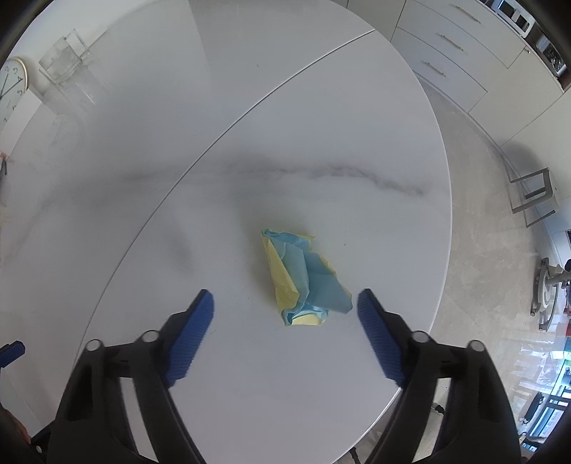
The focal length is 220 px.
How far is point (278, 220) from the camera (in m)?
0.15
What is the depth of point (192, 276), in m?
0.14
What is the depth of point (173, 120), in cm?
16.4
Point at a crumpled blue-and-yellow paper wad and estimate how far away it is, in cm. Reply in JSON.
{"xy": [303, 278], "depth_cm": 11.5}
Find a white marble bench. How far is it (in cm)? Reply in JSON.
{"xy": [321, 160], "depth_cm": 15.6}
